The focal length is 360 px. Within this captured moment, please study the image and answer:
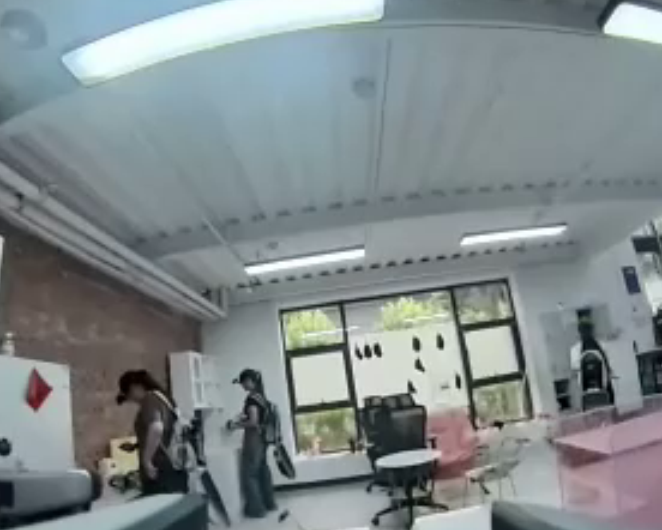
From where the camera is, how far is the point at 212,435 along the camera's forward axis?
13.577 ft

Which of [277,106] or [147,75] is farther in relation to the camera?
[277,106]

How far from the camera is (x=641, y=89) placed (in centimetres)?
204.5

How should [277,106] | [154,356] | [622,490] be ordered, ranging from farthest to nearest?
[154,356]
[277,106]
[622,490]

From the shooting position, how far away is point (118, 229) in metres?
3.082

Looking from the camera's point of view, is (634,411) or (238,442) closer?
(634,411)

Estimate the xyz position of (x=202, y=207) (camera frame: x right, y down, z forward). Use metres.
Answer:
(-1.085, -0.506, 3.036)

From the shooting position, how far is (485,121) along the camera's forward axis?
242.5 centimetres

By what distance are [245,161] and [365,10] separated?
153.3cm

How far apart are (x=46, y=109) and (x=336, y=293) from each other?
3878 millimetres

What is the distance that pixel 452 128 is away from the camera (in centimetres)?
249.0

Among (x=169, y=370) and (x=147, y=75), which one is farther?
(x=169, y=370)

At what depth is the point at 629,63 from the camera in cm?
184.5

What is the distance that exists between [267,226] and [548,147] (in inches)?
99.86

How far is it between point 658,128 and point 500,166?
146.4 cm

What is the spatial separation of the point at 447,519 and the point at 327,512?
2.964 m

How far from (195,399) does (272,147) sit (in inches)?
110.17

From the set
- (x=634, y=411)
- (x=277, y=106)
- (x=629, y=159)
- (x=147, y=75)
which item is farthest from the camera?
(x=629, y=159)

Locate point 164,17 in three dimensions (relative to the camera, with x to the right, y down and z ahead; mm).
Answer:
(-573, -876, 1122)

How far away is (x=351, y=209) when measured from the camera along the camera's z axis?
3.345m

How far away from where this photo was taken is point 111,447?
8.128ft

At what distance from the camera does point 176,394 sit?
3.663 m

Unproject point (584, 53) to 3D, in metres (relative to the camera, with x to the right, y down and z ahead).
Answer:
(1.485, -1.337, 1.821)
